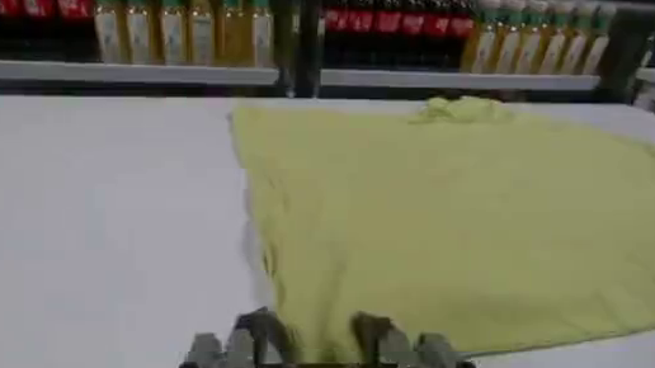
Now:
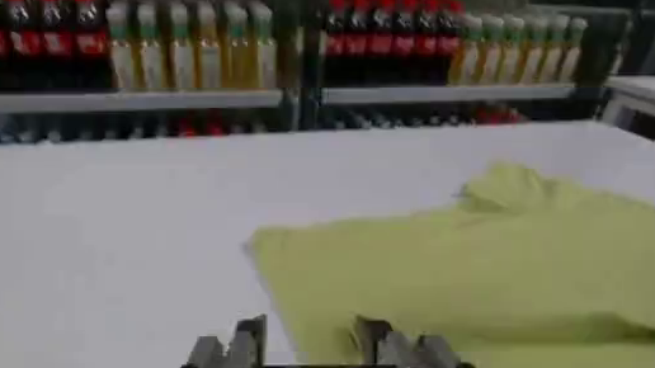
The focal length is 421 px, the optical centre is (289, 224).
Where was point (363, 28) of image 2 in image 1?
[369, 3]
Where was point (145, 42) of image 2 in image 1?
[132, 8]
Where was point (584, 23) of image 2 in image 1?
[613, 9]
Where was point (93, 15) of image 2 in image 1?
out of view
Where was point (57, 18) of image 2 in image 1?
out of view
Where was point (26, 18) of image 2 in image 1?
out of view
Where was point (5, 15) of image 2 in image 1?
out of view
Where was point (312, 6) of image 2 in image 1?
out of view
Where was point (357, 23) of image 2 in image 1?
out of view
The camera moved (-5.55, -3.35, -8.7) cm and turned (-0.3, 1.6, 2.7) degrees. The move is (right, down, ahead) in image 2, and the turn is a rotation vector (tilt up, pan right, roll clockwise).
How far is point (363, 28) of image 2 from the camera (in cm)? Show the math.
Same point in image 1: (369, 3)
Lens distortion: small
Without the rotation = (369, 3) rotated by (0.3, -1.6, -2.7) degrees = (347, -2)
Disparity in y = -2 − 28 = -30 px
Pixels from centre = -2 − 224 = -226 px
Depth = (focal length × move down − pixels from centre × move ahead) ÷ disparity = (421 × (-3.35) − (-226) × (-8.7)) ÷ (-30) = (-1410.35 − 1966.2) ÷ (-30) = -3376.55 ÷ (-30) = 112.6 cm
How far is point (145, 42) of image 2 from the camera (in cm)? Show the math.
Same point in image 1: (132, 8)
Lens distortion: small
Without the rotation = (132, 8) rotated by (0.3, -1.6, -2.7) degrees = (108, 11)
Disparity in x = 108 − 145 = -37 px
Pixels from centre = 108 − 289 = -181 px
Depth = (focal length × move right − pixels from centre × move ahead) ÷ disparity = (421 × (-5.55) − (-181) × (-8.7)) ÷ (-37) = (-2336.55 − 1574.7) ÷ (-37) = -3911.25 ÷ (-37) = 105.7 cm
